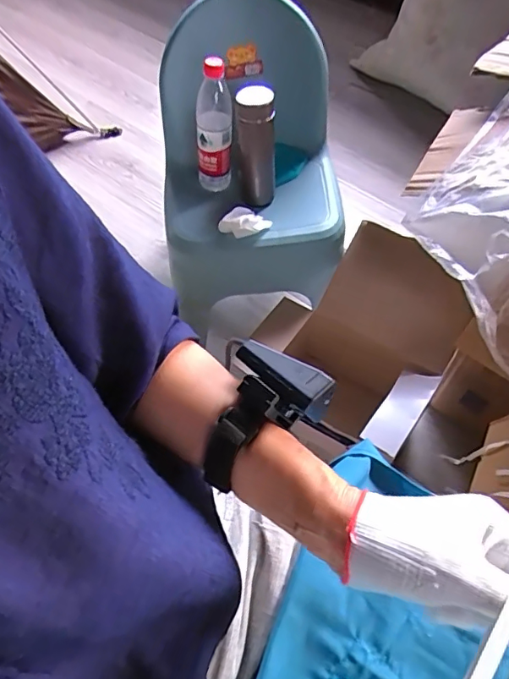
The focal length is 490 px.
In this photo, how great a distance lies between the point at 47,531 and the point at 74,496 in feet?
0.055

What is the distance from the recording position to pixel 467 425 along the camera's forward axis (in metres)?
0.983

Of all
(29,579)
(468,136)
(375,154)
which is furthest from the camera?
(375,154)

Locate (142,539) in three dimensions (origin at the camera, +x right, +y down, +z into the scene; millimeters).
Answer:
(-54, 96, 230)

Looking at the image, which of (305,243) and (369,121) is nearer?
(305,243)

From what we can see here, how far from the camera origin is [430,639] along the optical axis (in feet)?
1.228

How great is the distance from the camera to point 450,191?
0.674 metres

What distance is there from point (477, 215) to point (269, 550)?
46.4cm

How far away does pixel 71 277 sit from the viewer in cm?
24.4

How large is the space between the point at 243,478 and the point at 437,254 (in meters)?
0.435

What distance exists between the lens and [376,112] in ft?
4.824

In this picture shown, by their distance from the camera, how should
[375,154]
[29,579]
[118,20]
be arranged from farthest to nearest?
[118,20]
[375,154]
[29,579]

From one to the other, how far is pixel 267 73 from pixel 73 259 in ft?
2.726

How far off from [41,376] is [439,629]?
0.358 meters

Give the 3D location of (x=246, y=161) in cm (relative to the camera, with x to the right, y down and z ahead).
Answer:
(-1.5, -30.6, 86.9)

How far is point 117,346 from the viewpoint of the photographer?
0.312 m

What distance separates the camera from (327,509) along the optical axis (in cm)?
28.7

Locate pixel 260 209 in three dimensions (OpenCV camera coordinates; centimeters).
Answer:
(1.1, -23.1, 89.6)

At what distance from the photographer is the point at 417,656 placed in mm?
371

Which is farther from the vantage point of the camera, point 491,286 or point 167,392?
point 491,286

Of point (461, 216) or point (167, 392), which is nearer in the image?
point (167, 392)

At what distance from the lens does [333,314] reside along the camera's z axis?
38.00 inches

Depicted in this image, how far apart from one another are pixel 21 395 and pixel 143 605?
126 millimetres
